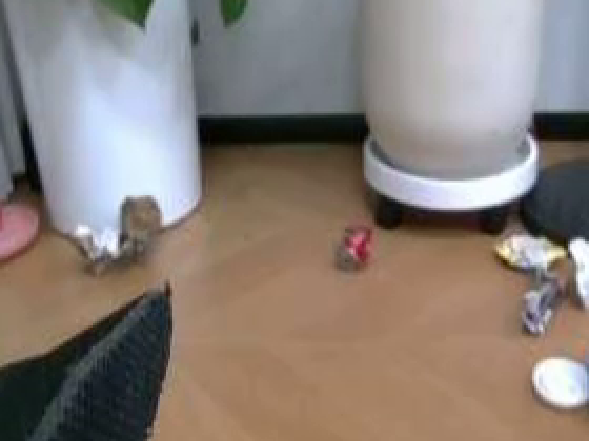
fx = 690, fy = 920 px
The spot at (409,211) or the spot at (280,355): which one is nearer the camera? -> The closer one is the spot at (280,355).
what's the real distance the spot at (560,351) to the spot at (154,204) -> Best guess: 2.8 feet.
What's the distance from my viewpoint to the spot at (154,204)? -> Depth: 4.9 feet.
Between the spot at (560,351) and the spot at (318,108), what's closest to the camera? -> The spot at (560,351) sits closer.
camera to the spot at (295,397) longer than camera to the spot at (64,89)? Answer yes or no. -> no
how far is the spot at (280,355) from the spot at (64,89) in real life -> Roughly 2.1 feet in a straight line.
